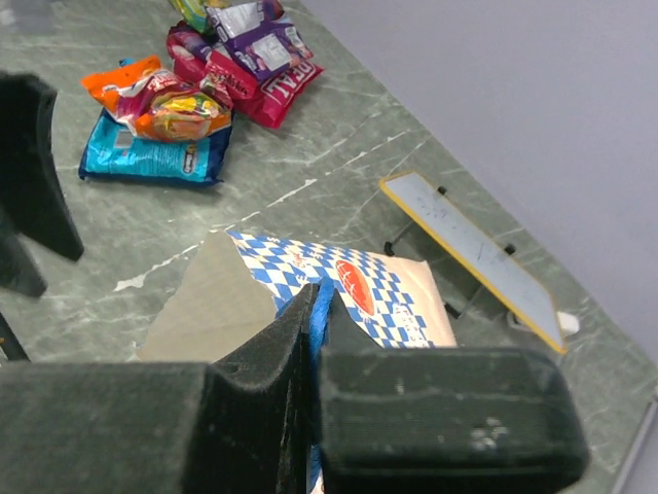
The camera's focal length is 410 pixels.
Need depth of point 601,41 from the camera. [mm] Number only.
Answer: 519
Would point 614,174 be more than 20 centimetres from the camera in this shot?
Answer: Yes.
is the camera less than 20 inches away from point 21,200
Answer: Yes.
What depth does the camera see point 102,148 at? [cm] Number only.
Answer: 52.0
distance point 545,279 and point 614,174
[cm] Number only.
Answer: 19.7
